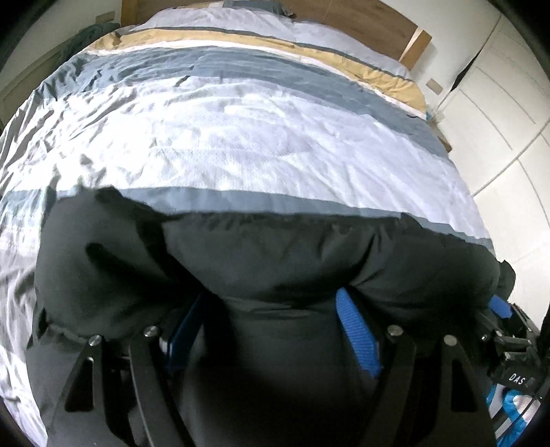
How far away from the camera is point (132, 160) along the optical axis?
238 mm

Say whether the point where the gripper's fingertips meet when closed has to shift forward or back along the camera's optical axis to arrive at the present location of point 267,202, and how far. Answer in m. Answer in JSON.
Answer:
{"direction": "forward", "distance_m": 0.132}

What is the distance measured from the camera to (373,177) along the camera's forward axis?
13.60 inches

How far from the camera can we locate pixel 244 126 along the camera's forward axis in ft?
1.043

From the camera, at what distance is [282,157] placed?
0.306 metres

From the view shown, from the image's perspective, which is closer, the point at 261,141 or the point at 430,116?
the point at 261,141

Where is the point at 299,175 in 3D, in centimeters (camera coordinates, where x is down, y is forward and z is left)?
(-8.2, 30.0, -4.0)

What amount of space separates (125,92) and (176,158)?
10.58 inches

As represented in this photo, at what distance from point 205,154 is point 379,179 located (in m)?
0.303

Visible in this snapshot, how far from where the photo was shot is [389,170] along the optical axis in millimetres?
372

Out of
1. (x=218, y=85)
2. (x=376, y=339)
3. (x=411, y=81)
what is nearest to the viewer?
(x=376, y=339)

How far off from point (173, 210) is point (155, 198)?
3.1 centimetres

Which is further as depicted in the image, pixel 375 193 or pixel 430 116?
pixel 430 116

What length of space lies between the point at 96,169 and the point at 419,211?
1.842ft

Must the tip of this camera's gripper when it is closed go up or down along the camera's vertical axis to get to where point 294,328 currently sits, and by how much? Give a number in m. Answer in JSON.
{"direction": "down", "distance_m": 0.026}

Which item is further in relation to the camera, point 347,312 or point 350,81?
point 350,81

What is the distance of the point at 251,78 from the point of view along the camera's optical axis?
1.330 ft

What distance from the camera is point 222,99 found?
1.118 feet

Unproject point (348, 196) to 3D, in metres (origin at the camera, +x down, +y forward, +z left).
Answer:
(-0.054, 0.309, -0.119)

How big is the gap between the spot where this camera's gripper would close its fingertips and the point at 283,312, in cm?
1.9

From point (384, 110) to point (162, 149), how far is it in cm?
69.6

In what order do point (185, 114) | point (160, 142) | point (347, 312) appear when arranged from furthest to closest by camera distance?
1. point (185, 114)
2. point (160, 142)
3. point (347, 312)

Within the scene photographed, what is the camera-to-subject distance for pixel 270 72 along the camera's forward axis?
45.1 centimetres

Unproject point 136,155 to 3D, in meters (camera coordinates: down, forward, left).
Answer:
(-0.109, 0.243, 0.194)

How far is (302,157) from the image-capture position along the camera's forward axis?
32.0 centimetres

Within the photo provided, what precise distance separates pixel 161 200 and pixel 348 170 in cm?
29.5

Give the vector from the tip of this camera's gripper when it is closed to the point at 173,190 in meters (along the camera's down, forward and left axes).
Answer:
(-0.084, 0.105, 0.120)
